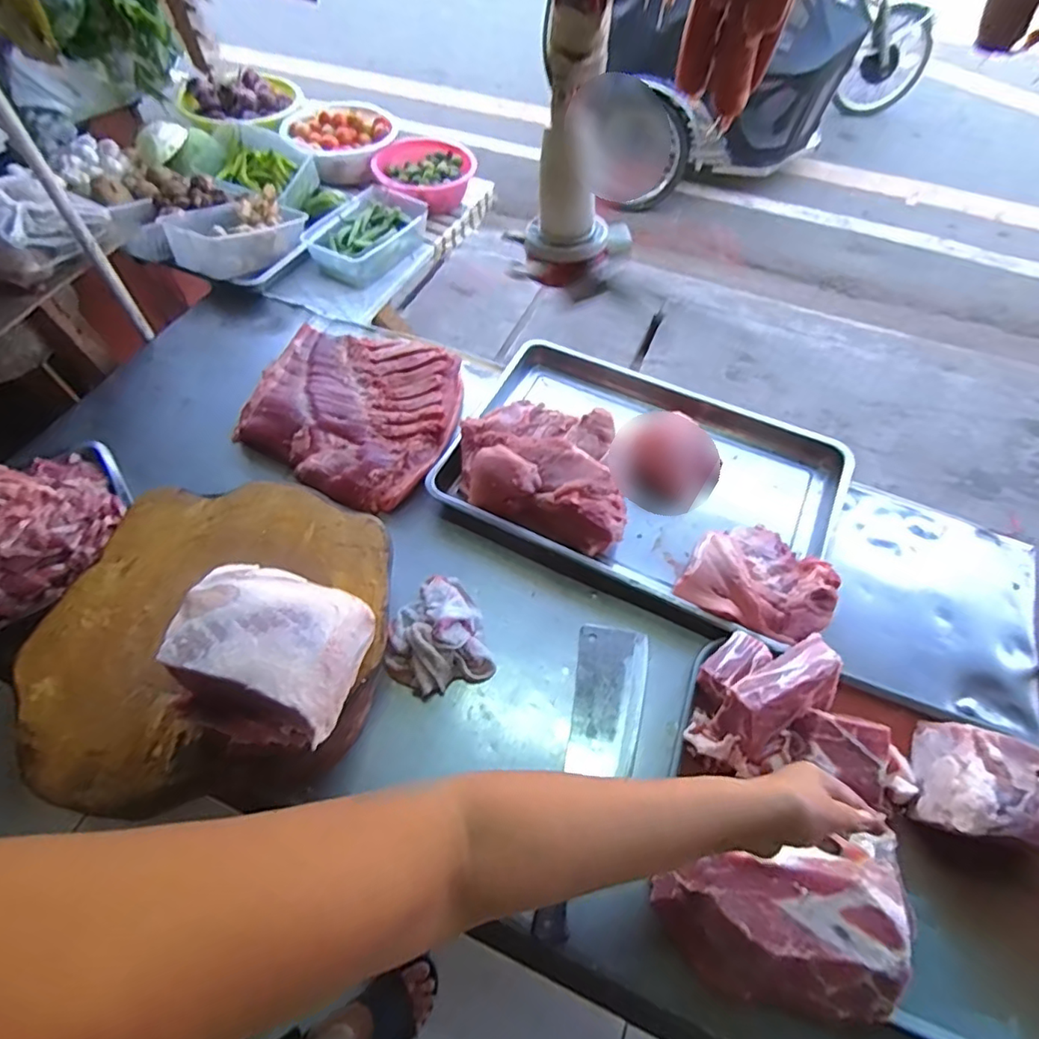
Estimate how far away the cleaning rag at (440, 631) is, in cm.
74.8
